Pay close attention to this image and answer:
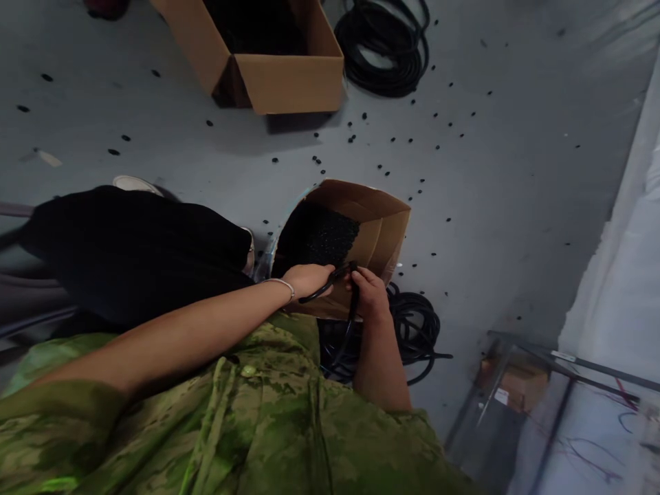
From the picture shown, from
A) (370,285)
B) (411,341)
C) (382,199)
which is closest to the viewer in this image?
(370,285)

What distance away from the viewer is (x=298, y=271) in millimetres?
377

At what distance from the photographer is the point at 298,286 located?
0.334 meters

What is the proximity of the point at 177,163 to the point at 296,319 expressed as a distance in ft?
2.487

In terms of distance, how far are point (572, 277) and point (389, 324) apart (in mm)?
2140

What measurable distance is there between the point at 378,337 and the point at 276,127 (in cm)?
92.5

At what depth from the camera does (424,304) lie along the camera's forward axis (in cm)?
101.9

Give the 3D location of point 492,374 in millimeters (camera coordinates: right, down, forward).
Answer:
(850, 883, 1144)

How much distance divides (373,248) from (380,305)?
330 mm

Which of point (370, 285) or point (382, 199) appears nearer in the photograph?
point (370, 285)

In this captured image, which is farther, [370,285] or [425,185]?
[425,185]

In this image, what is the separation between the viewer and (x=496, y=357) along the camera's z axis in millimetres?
1255

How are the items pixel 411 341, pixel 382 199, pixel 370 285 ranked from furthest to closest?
pixel 411 341, pixel 382 199, pixel 370 285

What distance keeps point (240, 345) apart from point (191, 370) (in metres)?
0.077

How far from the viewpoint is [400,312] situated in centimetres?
91.9

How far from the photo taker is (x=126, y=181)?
0.581 m

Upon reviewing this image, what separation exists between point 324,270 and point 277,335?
153mm

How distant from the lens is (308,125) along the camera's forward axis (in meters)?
0.835

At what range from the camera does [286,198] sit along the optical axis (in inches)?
32.04

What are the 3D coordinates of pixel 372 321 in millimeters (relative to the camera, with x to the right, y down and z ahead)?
(76, 175, 390)

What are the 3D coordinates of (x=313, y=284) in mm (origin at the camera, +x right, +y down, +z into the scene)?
(-27, 80, 350)

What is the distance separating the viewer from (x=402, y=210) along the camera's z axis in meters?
0.588
